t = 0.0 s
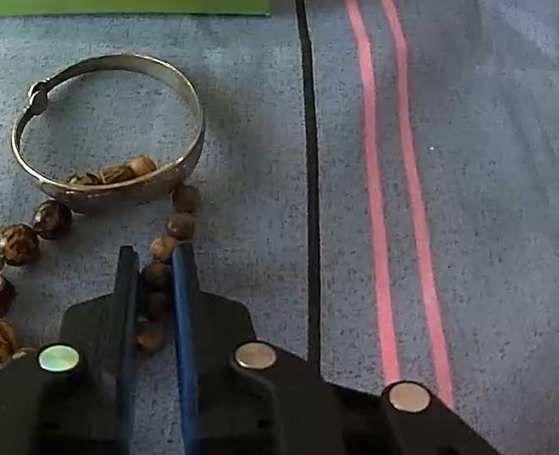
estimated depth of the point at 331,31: 17.4cm
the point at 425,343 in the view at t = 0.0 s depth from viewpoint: 13.5cm
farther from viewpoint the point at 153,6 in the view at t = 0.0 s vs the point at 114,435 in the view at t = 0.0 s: the point at 153,6 in the view at t = 0.0 s
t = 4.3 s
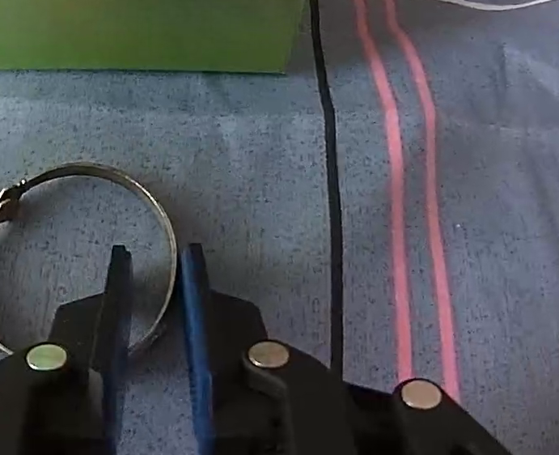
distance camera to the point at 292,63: 17.1cm
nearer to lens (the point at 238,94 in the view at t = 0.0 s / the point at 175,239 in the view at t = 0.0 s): the point at 175,239 in the view at t = 0.0 s
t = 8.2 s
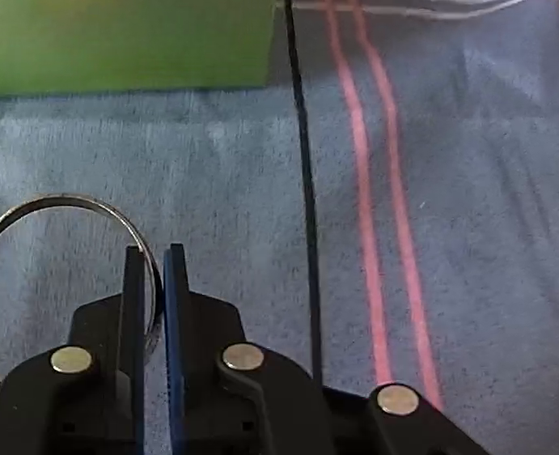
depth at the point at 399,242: 17.1cm
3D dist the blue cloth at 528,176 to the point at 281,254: 11.4cm
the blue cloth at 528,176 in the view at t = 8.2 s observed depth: 19.3cm
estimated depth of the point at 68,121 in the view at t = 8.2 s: 17.8cm
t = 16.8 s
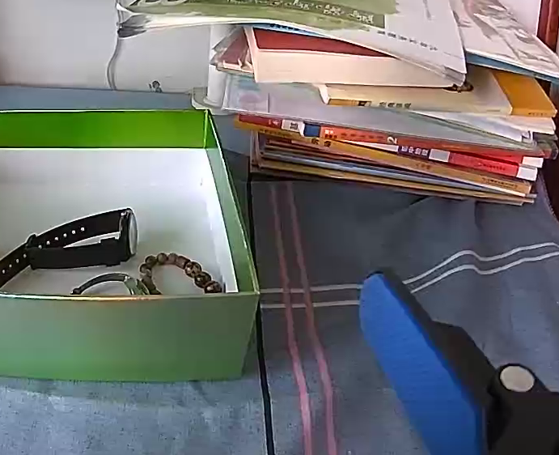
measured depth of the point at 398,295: 10.4cm
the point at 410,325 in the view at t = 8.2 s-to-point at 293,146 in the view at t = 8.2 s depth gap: 2.6cm
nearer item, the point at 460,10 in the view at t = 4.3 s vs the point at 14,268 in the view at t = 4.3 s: the point at 14,268 in the view at t = 4.3 s
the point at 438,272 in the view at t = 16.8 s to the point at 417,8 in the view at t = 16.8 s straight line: 20.7cm
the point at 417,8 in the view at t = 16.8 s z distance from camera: 37.2cm
